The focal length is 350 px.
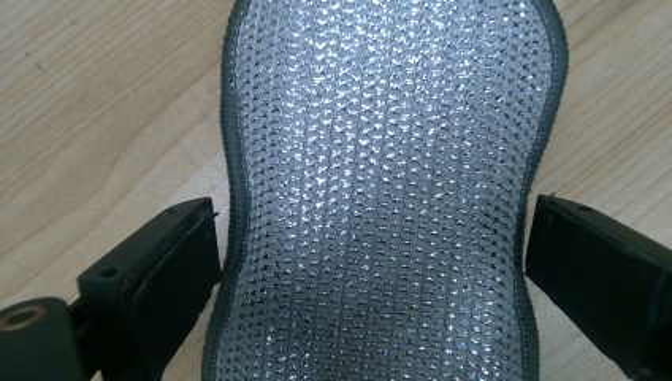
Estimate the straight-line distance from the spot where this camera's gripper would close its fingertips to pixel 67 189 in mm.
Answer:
100

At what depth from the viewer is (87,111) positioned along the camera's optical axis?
0.114 meters

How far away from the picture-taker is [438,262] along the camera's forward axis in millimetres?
94

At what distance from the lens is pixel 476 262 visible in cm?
9.4

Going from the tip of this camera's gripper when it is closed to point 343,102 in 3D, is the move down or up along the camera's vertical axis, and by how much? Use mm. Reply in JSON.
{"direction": "up", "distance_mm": 28}

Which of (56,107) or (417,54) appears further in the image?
(56,107)

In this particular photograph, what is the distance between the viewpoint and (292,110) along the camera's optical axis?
0.268ft

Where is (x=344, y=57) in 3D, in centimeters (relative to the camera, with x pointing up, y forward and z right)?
(3.6, 9.3, 0.2)

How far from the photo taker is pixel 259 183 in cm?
8.4

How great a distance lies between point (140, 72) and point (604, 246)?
5.33 inches

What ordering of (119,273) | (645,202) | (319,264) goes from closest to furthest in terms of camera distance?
(119,273) → (319,264) → (645,202)

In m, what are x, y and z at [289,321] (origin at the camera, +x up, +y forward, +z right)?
(-0.032, 0.083, -0.011)

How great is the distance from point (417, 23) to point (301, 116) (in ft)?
0.141

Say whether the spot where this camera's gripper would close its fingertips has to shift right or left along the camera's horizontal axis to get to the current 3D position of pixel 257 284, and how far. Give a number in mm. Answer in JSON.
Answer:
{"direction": "left", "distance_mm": 29}

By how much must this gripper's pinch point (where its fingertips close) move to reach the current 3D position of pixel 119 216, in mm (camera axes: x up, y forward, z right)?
(-1, 0, -82)

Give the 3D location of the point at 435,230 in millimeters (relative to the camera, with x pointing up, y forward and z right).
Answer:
(-11, 93, 27)

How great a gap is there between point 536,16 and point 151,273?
110 mm

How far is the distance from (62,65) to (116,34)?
2.1cm

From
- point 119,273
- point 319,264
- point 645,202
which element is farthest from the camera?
point 645,202

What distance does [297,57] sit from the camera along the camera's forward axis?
3.65 inches

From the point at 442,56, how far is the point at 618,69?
0.060 m

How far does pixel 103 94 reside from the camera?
113 millimetres

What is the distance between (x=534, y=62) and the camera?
0.304ft

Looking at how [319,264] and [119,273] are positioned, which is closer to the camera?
[119,273]

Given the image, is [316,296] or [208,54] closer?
[316,296]

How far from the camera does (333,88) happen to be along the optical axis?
0.271 feet
